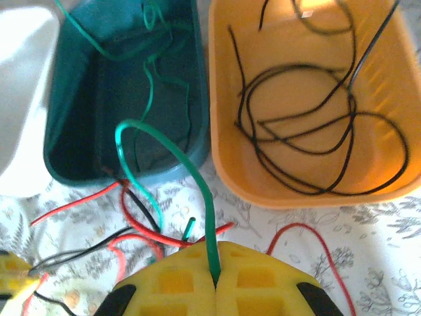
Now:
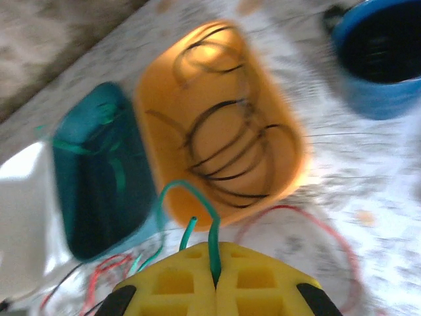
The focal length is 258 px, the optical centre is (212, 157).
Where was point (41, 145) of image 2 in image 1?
[48, 16]
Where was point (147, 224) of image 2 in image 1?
[177, 167]
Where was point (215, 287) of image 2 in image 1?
on the gripper
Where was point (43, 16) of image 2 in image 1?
out of view
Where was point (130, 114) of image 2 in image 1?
[196, 23]
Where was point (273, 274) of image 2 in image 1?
on the gripper
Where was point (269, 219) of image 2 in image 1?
[321, 220]
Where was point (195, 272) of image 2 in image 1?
on the gripper
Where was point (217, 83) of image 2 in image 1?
[306, 39]
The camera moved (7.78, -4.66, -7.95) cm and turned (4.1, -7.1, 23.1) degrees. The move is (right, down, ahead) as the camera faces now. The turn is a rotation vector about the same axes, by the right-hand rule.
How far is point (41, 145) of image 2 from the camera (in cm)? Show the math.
Match in image 1: (48, 16)
Lens distortion: small
With the camera's turn undone = (48, 16) rotated by (-4.1, 7.1, -23.1) degrees = (59, 109)
Parallax in y = 109 - 145 = -36 px
Pixels from centre = 109 - 157 = -48 px
Depth = (focal length × move down - pixels from centre × move ahead) / parallax = (258 × (-4.66) - (-48) × (-7.95)) / (-36) = (-1202.28 - 381.6) / (-36) = -1583.88 / (-36) = 44.0 cm
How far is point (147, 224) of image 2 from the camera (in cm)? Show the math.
Match in image 1: (177, 167)
Lens distortion: small
With the camera's turn undone = (177, 167) rotated by (-4.1, 7.1, -23.1) degrees = (219, 192)
Parallax in x = 219 - 147 = 72 px
Pixels from centre = 219 - 212 = 7 px
Depth = (focal length × move right - pixels from centre × move ahead) / parallax = (258 × 7.78 - 7 × (-7.95)) / 72 = (2007.24 - (-55.65)) / 72 = 2062.89 / 72 = 28.7 cm
